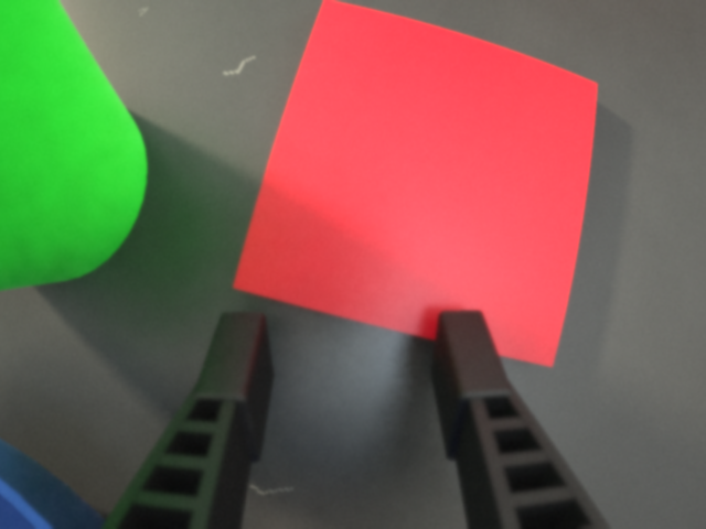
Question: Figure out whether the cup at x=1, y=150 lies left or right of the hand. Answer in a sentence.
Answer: In the photo, the cup at x=1, y=150 is found to the left of the gripper.

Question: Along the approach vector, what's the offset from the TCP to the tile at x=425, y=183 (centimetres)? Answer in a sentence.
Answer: The approach-axis offset between the TCP and the tile at x=425, y=183 is 2.4 cm.

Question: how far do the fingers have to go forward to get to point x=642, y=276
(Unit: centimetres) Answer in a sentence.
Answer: Ignoring sideways offset, point x=642, y=276 is ahead of the fingertips along the tool axis by 1.9 cm.

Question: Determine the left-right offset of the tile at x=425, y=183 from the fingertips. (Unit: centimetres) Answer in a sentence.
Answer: Compared with the fingertips, the tile at x=425, y=183 sits off to the side by 1.7 cm to the right.

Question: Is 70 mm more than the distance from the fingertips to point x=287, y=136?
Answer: Yes.

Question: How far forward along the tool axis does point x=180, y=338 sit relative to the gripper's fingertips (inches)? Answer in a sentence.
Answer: Moving straight along its axis, the tool tip reaches the level of point x=180, y=338 after 0.3 in.

